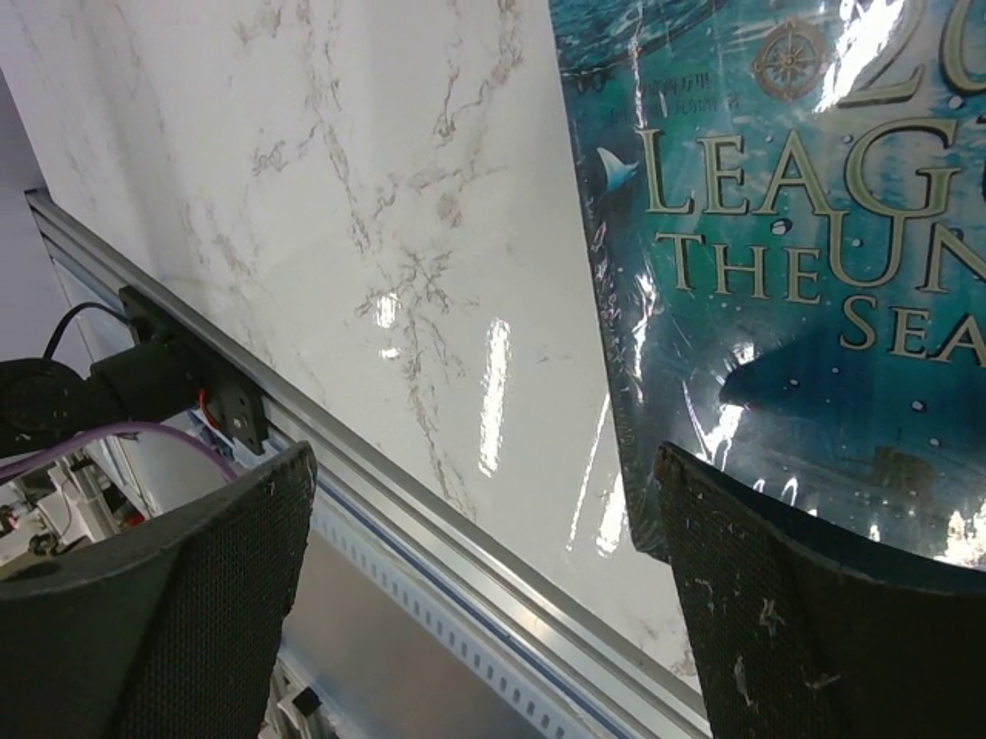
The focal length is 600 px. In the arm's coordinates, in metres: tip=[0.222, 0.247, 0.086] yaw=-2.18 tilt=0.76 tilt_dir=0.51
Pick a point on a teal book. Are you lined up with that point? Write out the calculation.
Teal book: pixel (781, 153)
Spot straight below the gripper: (637, 336)
Error right in the image ≈ 0.042 m
Error up in the image ≈ 0.072 m
Image right, in the arm's axes = (cos(yaw), sin(yaw)) = (cos(-2.18), sin(-2.18)) = (-0.572, -0.820)
Image up, in the arm's axes = (-sin(yaw), cos(yaw)) = (0.820, -0.572)
Move = error right × image right + error up × image up = 0.042 × (-0.572, -0.820) + 0.072 × (0.820, -0.572) = (0.035, -0.076) m
Target = tip + move = (0.222, 0.247) + (0.035, -0.076) = (0.257, 0.171) m
Distance to move = √(0.035² + (-0.076)²) = 0.084 m
Lined up (within 0.02 m)? 0.084 ≥ 0.02, so no
